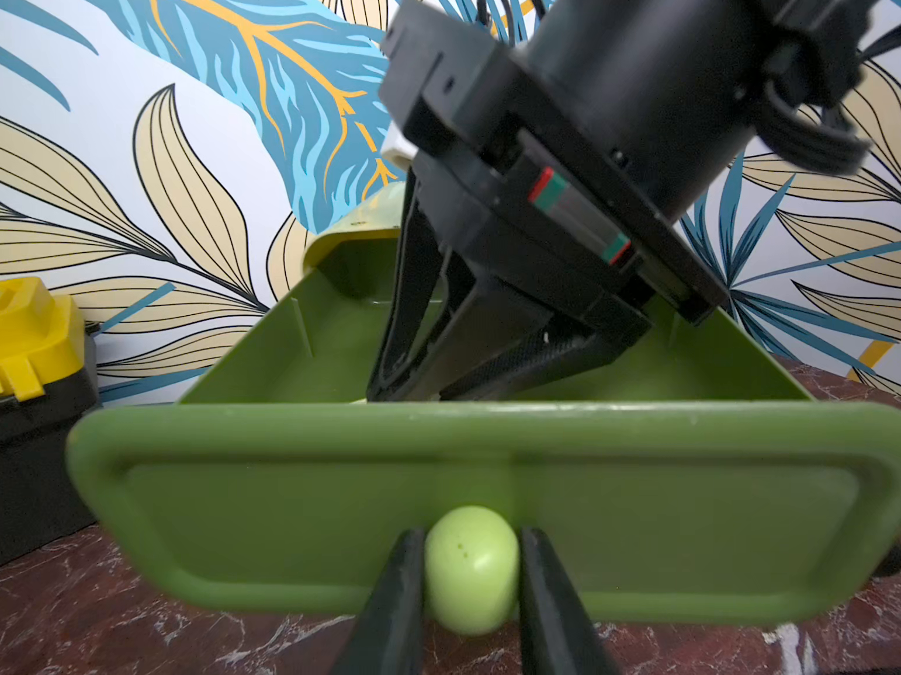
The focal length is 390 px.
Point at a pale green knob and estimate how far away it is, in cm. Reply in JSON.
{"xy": [471, 581], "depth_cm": 7.9}
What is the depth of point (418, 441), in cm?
8.4
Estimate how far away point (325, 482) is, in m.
0.091
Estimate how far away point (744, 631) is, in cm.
23.4
